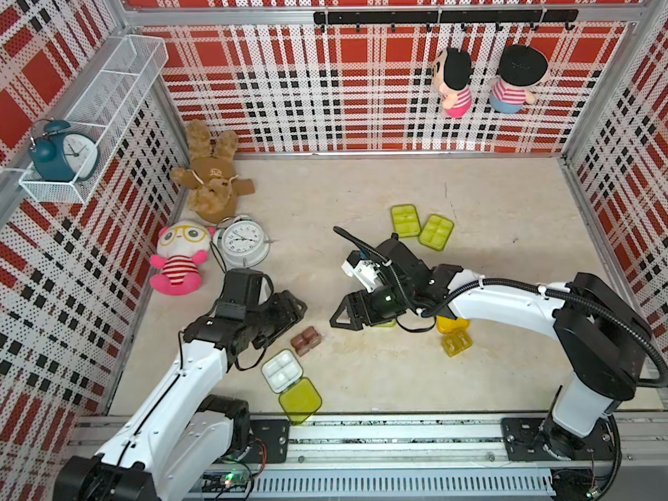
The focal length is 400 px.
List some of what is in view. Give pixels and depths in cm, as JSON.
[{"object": "small yellow transparent pillbox", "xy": [453, 344], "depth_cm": 85.1}, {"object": "green pillbox white tray", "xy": [435, 234], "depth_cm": 103.3}, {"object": "white wire shelf basket", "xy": [100, 113], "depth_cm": 78.9}, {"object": "brown teddy bear", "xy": [212, 179], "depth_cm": 104.3}, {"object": "blue dressed hanging doll", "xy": [520, 67], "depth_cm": 93.9}, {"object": "pink dressed hanging doll", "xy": [453, 71], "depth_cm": 99.0}]
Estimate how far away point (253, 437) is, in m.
0.75
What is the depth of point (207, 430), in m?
0.60
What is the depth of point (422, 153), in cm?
130.8
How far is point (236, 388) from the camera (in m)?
0.81
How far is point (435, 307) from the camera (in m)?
0.63
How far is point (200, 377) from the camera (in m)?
0.53
